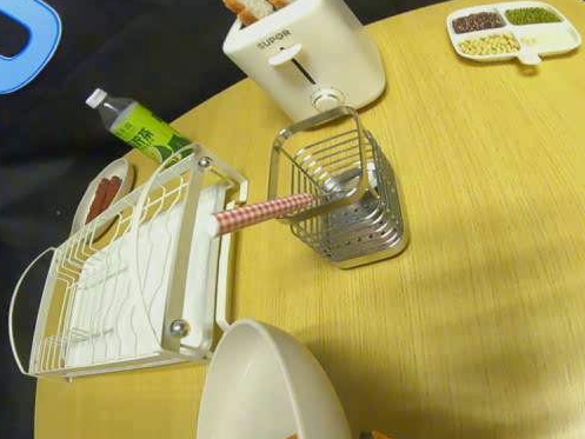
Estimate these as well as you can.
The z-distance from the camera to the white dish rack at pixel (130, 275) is 50.5 cm.
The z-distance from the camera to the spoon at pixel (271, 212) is 25.1 cm.
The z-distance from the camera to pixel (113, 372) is 45.4 cm.
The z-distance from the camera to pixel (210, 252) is 41.7 cm.
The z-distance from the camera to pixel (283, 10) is 34.9 cm.
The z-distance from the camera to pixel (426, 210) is 31.4 cm.
